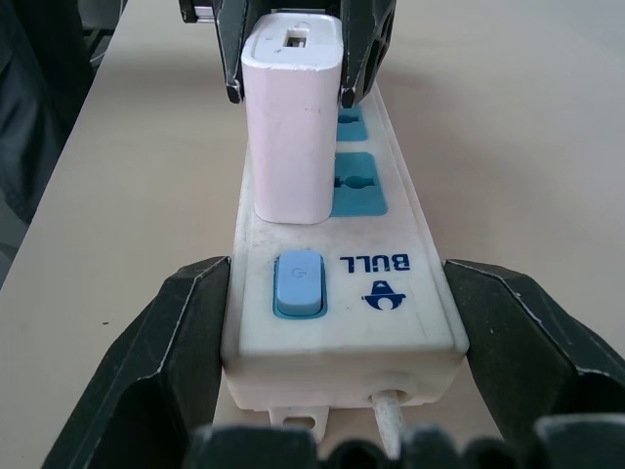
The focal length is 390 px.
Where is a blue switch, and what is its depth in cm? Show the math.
Position in the image: (298, 295)
Edge pixels: (274, 284), (323, 284)
Size in the image = 323 - 274 = 49 px
Actual size ≈ 1.2 cm
Depth = focal length × actual size / size in the image = 390 × 1.2 / 49 = 9.6 cm
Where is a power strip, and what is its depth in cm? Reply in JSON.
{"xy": [389, 331], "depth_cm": 8.6}
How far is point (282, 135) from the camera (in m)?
0.09
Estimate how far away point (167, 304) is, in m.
0.07
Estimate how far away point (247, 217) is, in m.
0.11
